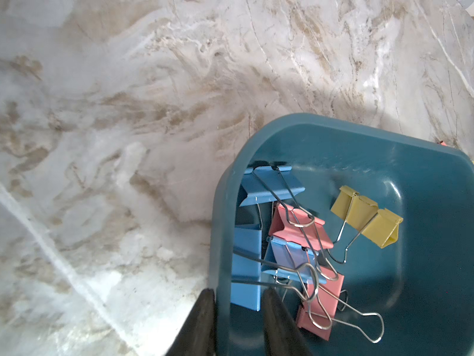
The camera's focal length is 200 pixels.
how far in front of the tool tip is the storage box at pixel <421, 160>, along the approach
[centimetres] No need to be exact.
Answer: 10
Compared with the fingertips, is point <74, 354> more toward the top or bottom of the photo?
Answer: bottom
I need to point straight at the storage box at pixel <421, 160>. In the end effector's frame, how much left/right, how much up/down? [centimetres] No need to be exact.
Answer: right 16, up 3
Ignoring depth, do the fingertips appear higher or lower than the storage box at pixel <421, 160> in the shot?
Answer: lower
